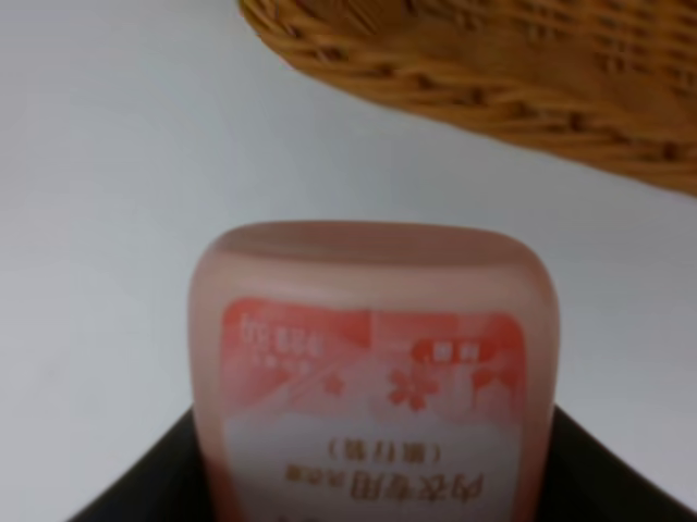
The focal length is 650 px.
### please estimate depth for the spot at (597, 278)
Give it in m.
0.256

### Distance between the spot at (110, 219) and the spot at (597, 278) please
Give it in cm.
19.3

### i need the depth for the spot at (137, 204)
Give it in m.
0.264

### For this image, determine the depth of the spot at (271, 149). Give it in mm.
260

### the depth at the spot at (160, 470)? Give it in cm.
10.1

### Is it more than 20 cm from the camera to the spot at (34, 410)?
yes

